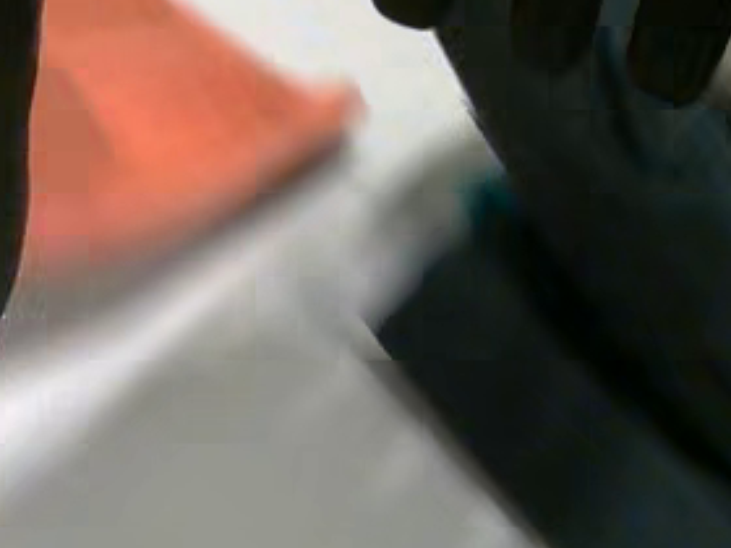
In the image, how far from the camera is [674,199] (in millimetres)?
198

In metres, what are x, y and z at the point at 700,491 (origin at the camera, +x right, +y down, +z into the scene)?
(0.071, 0.046, 0.212)

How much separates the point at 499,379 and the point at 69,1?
0.573 feet

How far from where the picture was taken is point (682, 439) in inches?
8.56

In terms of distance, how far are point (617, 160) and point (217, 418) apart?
0.094 metres

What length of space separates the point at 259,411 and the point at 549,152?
8.0cm

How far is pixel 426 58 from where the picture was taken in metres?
0.421

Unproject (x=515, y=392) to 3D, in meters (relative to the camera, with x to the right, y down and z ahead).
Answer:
(0.033, 0.026, 0.224)

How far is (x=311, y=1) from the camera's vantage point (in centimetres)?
40.7

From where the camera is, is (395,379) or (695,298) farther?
(395,379)

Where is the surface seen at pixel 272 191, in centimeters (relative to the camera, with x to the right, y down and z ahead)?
(-2.5, -2.2, 28.2)

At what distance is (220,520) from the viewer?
187mm

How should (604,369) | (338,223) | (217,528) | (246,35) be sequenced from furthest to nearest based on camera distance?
(246,35)
(338,223)
(604,369)
(217,528)

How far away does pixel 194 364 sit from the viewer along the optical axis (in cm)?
21.6

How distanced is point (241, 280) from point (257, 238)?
2.0 cm

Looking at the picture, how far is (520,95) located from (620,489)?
0.281ft

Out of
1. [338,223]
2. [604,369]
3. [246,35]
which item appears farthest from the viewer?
[246,35]

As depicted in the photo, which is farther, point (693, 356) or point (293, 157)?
point (293, 157)

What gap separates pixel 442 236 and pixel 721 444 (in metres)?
0.120

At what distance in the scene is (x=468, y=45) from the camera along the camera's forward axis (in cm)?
22.1

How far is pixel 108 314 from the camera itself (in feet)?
0.703

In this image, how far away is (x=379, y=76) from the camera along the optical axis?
0.381 metres

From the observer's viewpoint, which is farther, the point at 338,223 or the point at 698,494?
the point at 338,223
